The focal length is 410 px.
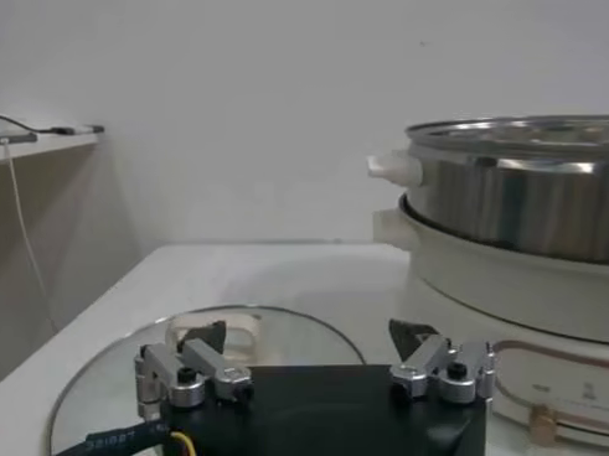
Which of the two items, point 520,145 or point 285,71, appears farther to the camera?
point 285,71

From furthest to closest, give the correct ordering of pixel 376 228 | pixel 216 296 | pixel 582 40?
pixel 582 40
pixel 216 296
pixel 376 228

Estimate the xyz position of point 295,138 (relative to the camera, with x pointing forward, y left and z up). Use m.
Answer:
(0.689, 0.016, 0.151)

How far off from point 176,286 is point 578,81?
674 millimetres

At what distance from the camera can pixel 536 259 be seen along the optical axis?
0.268 metres

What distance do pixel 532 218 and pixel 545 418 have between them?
14.3cm

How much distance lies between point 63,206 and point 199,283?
368 mm

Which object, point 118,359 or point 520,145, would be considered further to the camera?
point 118,359

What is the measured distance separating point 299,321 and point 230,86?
1.356 feet

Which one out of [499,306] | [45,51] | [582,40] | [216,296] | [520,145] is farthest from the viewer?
[45,51]

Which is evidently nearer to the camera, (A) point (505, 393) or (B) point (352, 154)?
(A) point (505, 393)

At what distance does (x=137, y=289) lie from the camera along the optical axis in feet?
1.900

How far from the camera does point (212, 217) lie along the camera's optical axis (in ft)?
2.434

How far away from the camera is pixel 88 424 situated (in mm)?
330

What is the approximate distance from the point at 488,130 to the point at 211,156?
0.443m

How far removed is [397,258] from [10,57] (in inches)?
29.27

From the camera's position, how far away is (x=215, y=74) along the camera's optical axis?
667 millimetres

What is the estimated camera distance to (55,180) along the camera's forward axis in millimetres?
742

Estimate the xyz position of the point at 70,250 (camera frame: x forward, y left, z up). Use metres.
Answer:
(0.784, 0.465, -0.045)

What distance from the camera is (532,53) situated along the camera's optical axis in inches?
24.49

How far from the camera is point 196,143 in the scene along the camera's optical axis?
70.4 centimetres

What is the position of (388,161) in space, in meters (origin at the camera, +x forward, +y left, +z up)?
(0.368, -0.075, 0.059)

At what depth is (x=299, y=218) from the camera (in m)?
0.730
